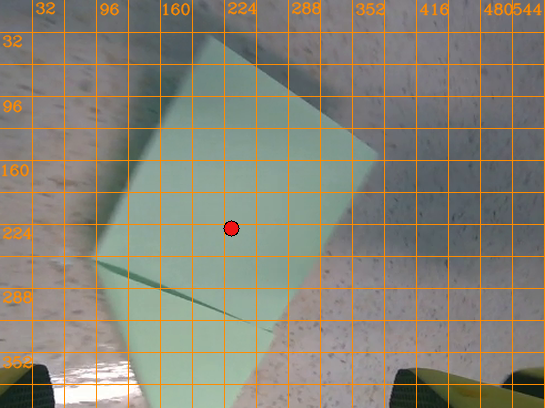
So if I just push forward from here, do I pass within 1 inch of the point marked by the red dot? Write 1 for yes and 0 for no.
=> 1
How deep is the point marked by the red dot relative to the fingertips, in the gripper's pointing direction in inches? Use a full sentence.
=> In the pointing direction, the distance still to close between the jaws and the point marked by the red dot is 3.7 inches.
